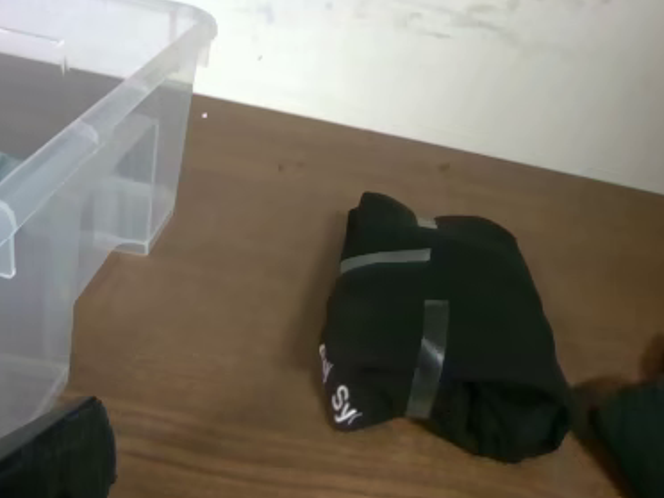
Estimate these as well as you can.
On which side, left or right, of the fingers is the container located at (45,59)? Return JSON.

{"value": "left"}

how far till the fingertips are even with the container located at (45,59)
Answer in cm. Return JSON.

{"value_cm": 31.8}

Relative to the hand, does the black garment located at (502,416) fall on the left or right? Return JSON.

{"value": "right"}

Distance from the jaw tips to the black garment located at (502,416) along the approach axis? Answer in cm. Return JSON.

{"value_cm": 14.7}

